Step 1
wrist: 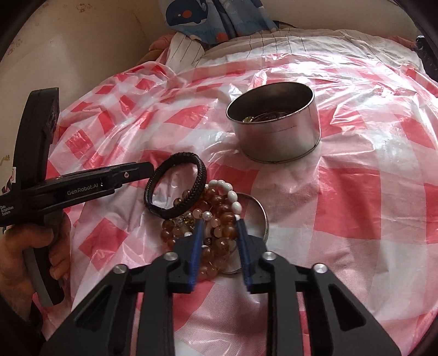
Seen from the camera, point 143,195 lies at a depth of 0.17 metres.
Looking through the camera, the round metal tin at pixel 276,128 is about 0.13 metres away.
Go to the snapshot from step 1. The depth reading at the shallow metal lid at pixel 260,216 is 0.12 metres.
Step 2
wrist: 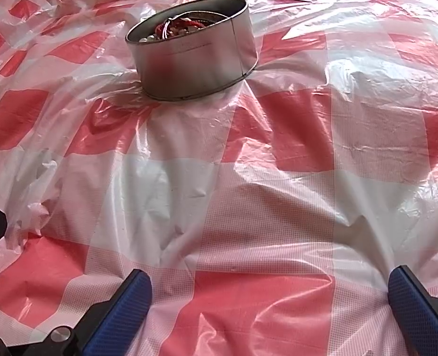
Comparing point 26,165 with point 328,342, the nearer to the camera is point 328,342.
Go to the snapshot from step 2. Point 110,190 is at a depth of 0.14 metres.
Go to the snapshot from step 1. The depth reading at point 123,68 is 0.73 metres.
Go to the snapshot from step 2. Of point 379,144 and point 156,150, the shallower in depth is point 379,144.
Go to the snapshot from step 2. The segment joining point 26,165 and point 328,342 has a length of 0.20 metres.
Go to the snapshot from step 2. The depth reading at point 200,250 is 0.12 metres.
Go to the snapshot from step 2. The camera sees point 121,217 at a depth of 0.13 metres.
